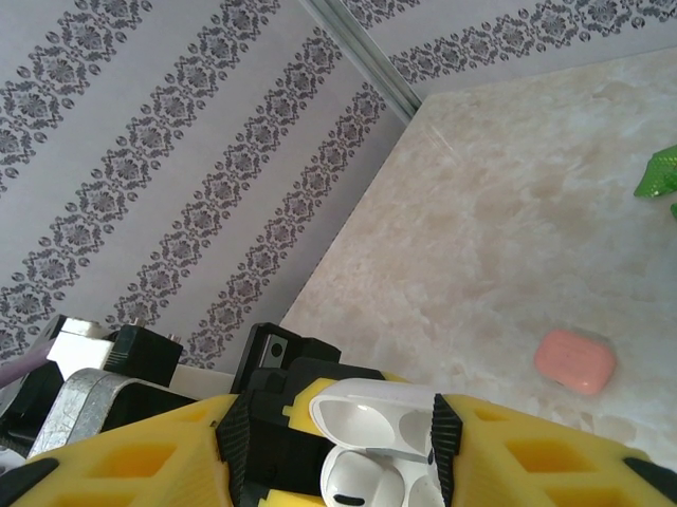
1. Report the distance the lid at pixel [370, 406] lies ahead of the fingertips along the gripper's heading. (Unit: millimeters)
17 mm more.
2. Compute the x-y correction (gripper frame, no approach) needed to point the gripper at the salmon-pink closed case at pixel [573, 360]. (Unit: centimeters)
Move 19.6 cm right and 15.4 cm down.
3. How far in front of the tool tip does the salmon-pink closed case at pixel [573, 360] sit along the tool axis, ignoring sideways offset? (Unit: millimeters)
203 mm.
